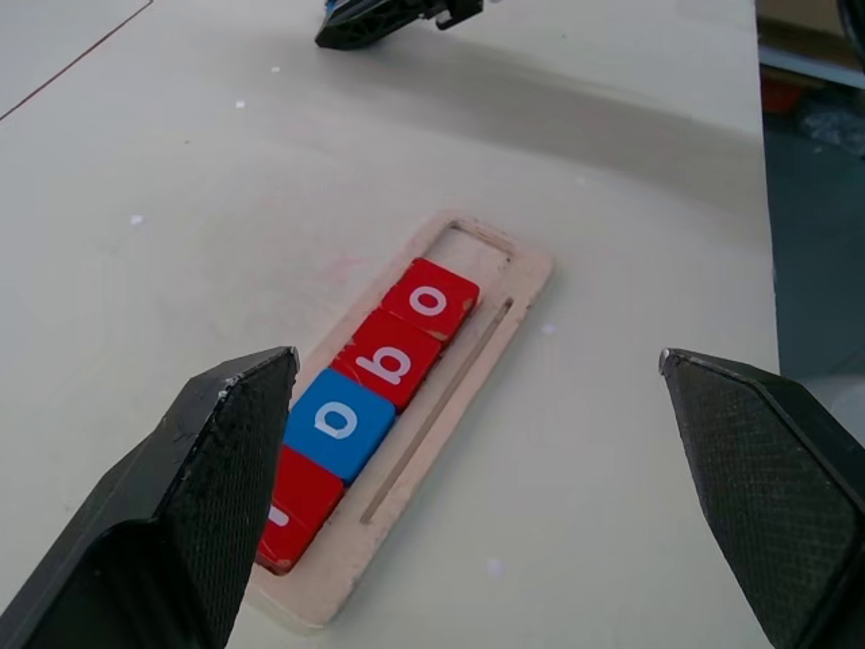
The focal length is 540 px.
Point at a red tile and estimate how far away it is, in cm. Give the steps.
Pixel: (430, 298)
Edge pixels: (401, 280), (465, 317)
Apparent size = √((465 − 401)² + (317 − 280)²) = 74 px
Physical size ≈ 3.0 cm
Depth = focal length × physical size / apparent size = 540 × 3.0 / 74 = 21.9 cm
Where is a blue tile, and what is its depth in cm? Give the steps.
Pixel: (341, 419)
Edge pixels: (298, 398), (376, 447)
Apparent size = √((376 − 298)² + (447 − 398)²) = 92 px
Physical size ≈ 3.2 cm
Depth = focal length × physical size / apparent size = 540 × 3.2 / 92 = 18.8 cm
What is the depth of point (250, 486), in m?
0.080
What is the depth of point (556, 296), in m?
0.229
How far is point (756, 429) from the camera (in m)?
0.075
